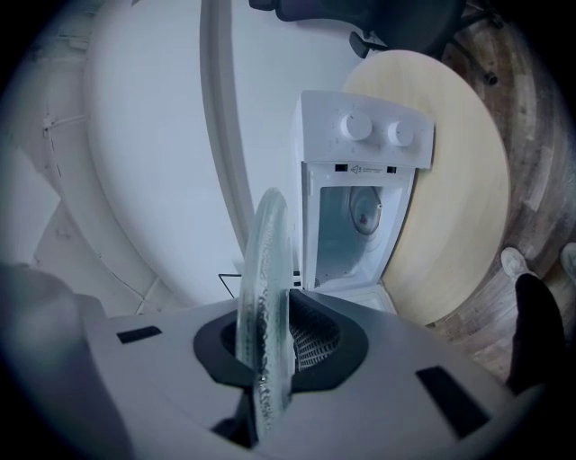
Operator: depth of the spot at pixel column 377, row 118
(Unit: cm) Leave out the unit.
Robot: 13.9
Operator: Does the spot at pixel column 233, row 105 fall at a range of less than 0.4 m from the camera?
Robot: No.
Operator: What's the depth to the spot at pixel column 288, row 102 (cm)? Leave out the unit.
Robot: 64.9
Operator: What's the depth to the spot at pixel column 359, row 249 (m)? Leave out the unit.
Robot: 0.441
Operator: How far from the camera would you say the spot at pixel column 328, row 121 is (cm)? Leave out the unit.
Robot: 14.6
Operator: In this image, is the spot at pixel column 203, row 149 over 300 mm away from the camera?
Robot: Yes.
